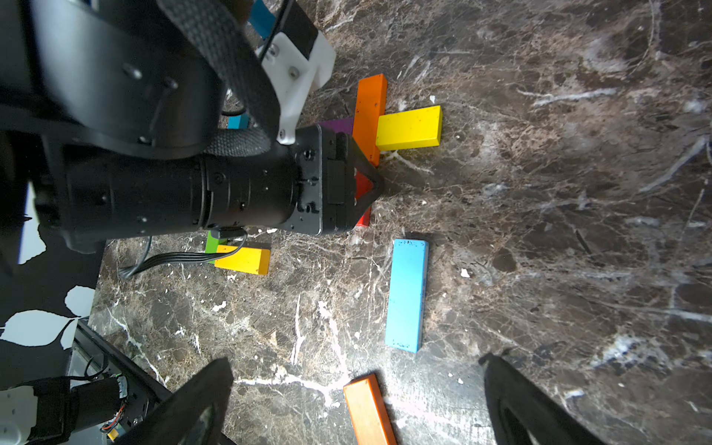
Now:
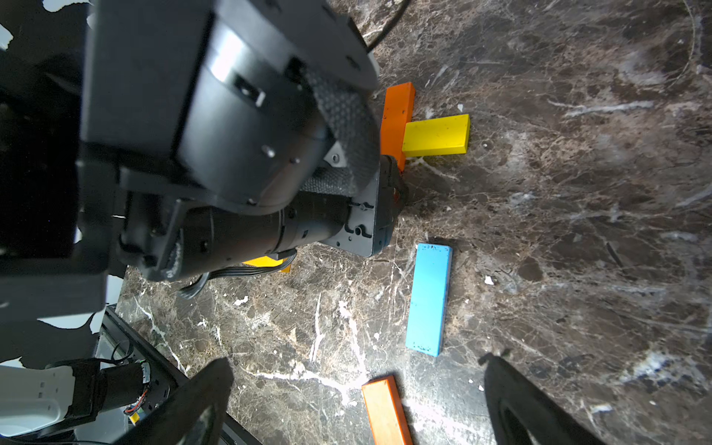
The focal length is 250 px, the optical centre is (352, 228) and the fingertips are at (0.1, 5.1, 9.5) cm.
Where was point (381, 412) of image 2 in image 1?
[363, 412]
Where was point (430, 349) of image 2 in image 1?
[409, 345]
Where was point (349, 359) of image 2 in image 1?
[331, 360]
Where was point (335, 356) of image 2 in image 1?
[317, 357]
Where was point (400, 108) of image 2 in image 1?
[373, 100]
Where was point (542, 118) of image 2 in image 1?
[512, 107]
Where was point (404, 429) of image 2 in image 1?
[387, 428]
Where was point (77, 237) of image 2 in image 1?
out of view
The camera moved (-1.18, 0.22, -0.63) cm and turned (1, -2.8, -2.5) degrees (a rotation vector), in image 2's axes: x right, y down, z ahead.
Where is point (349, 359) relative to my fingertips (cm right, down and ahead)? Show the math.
Match in image 1: (331, 360)
Lens distortion: small, but non-square pixels can throw off triangulation
Depth ≈ 26.0 cm
Right of the camera ≈ -0.3 cm
Down from the camera ≈ 12.7 cm
Offset = (right, down, depth) - fingertips = (-0.3, 12.7, 26.0) - (0.1, 5.1, 9.5) = (-0.4, 7.6, 16.5) cm
Is that point where the fingertips would close? no
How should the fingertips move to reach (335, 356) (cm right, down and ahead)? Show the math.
Match in image 1: (317, 357)
Lens distortion: small
With the camera's turn undone = (317, 357) rotated by (-1, 2.8, 2.5) degrees = (323, 360)
Shift in x = 323 - 335 = -12 px
Pixels from centre = 323 - 352 = -29 px
Depth = (focal length · move right - pixels from centre · move ahead) / shift = (250 · (-1.18) - (-29) · (-0.63)) / (-12) = (-295 - 18.27) / (-12) = -313.27 / (-12) = 26.1 cm
Right of the camera ≈ -1.7 cm
Down from the camera ≈ 12.4 cm
Offset = (right, down, depth) - fingertips = (-1.7, 12.4, 26.1) - (0.1, 5.1, 9.5) = (-1.8, 7.3, 16.6) cm
Is that point where the fingertips would close? no
